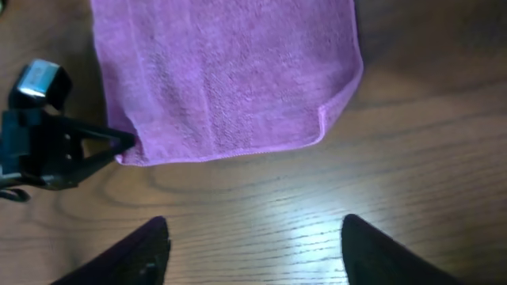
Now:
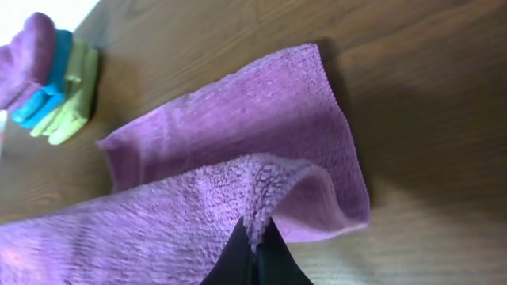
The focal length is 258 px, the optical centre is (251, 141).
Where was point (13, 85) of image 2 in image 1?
out of view
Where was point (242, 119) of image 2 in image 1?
out of view
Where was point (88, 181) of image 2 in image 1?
[23, 65]
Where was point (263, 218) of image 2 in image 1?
moved
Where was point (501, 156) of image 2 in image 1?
out of view
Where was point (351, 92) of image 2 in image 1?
out of view
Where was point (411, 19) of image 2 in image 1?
out of view
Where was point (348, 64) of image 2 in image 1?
out of view
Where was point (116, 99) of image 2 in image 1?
out of view
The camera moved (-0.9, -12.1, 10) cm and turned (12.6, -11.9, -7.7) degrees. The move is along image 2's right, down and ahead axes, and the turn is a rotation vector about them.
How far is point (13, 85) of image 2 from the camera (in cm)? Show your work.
In image 1: out of view, so can't triangulate
Depth ~ 35.4 cm
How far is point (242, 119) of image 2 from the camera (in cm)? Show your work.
In image 1: out of view, so can't triangulate
Depth ~ 20.9 cm
